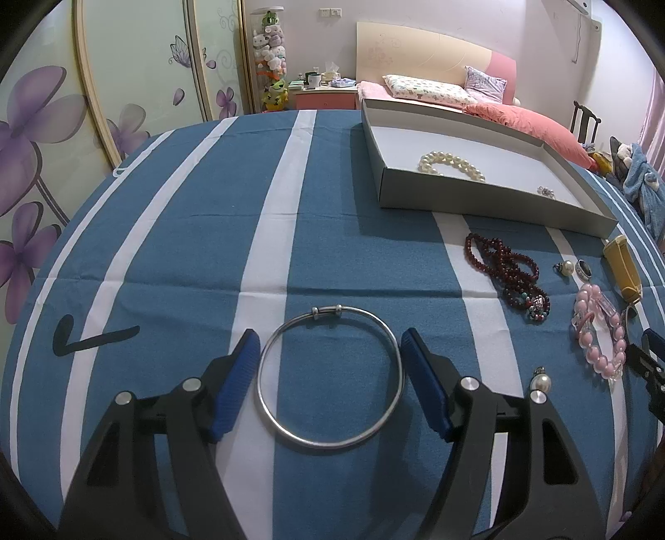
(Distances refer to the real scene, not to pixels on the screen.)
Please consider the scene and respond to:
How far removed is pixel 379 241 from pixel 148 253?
174mm

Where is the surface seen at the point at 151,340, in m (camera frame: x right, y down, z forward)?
(-0.107, 0.041, 0.119)

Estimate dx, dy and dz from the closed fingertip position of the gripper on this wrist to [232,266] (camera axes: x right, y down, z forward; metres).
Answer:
(-0.062, -0.038, 0.023)

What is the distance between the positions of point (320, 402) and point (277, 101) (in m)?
2.074

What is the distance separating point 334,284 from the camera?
0.145m

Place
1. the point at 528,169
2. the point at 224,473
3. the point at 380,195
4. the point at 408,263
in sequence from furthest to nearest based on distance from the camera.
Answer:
the point at 528,169 → the point at 380,195 → the point at 408,263 → the point at 224,473

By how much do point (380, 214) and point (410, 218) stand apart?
2.3cm

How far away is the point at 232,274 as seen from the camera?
149 mm

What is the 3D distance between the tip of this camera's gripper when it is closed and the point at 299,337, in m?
0.017

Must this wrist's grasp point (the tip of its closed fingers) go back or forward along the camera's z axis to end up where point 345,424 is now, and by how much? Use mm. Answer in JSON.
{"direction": "back", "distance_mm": 31}

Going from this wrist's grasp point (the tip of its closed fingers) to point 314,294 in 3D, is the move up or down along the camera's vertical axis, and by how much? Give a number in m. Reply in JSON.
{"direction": "up", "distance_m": 0.022}

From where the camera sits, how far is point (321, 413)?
0.102 meters

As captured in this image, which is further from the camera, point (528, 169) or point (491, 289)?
point (528, 169)

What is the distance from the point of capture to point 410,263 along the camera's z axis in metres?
0.155

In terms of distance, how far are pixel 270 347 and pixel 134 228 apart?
0.593ft

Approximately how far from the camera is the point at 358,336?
0.126 meters

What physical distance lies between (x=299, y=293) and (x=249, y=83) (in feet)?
7.258

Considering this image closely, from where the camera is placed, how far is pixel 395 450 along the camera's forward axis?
0.090m

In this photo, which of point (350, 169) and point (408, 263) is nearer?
point (408, 263)

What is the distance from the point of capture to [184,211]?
0.190 m

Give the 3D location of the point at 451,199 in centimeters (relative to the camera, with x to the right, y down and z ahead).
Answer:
(9.0, -5.4, 17.3)

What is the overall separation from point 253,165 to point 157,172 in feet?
0.454

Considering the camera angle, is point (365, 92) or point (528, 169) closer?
point (528, 169)

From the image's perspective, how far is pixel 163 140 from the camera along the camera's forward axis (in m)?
0.321

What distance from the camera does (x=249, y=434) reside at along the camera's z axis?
94 mm

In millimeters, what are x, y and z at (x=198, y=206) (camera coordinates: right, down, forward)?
(-115, -55, 194)

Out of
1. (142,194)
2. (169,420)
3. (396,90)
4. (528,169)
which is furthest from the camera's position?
(396,90)
